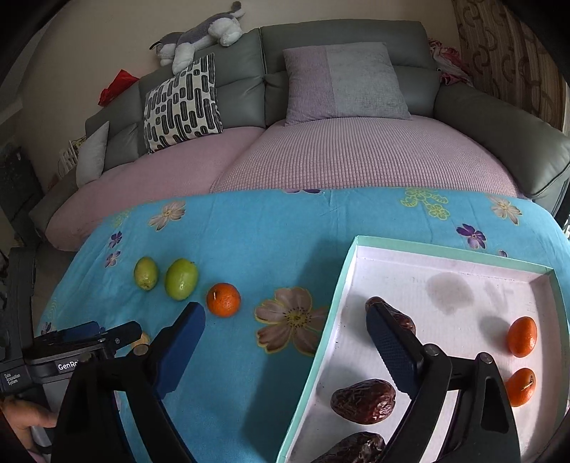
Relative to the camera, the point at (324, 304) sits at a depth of 7.8 inches.
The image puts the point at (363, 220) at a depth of 10.3 inches.
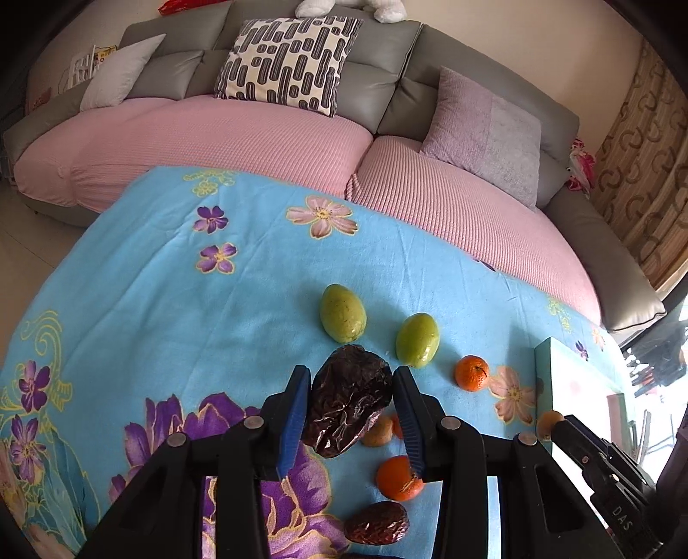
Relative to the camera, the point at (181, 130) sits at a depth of 15.4 inches.
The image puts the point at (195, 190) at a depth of 10.8 inches.
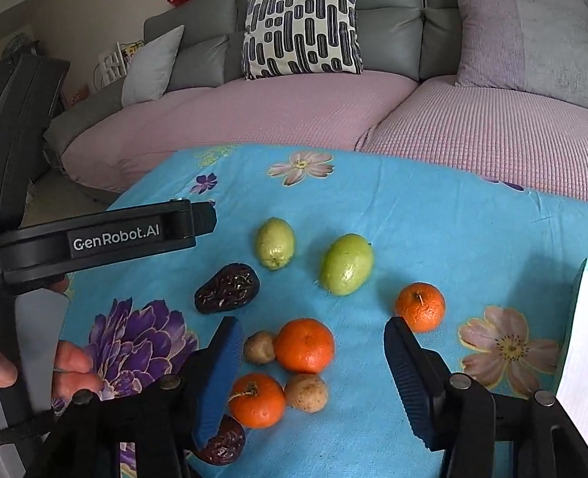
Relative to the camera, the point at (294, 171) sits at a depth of 14.9 inches.
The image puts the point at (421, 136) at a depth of 16.1 inches.
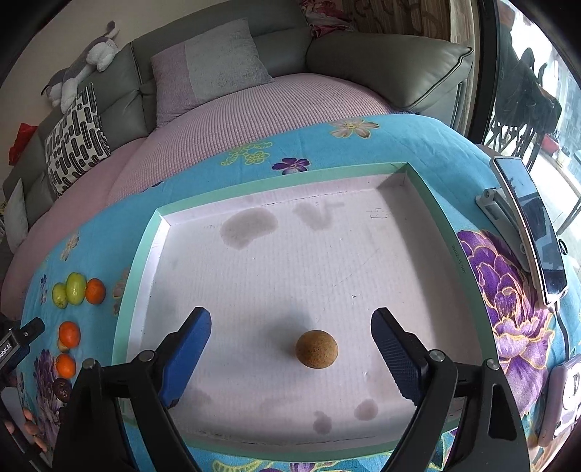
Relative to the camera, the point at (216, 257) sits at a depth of 8.1 inches.
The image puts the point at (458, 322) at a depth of 5.0 inches.
